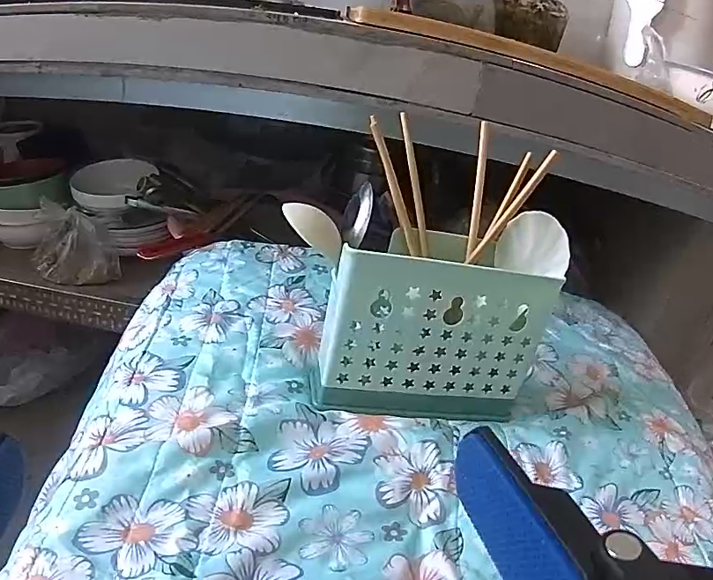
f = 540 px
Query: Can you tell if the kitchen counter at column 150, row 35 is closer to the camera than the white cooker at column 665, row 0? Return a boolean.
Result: true
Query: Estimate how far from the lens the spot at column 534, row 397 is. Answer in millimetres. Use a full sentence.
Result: In this image, the depth of the spot at column 534, row 397 is roughly 508 millimetres.
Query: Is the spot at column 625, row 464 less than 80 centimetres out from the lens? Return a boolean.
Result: true
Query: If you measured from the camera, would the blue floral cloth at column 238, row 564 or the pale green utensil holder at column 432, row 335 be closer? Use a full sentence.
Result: Weighing the blue floral cloth at column 238, row 564 against the pale green utensil holder at column 432, row 335 for camera distance, the nearer is the blue floral cloth.
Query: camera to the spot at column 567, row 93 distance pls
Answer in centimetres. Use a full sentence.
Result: The spot at column 567, row 93 has a depth from the camera of 50.8 centimetres.
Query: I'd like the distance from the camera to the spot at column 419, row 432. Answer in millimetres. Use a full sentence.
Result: The spot at column 419, row 432 appears at a camera distance of 424 millimetres.
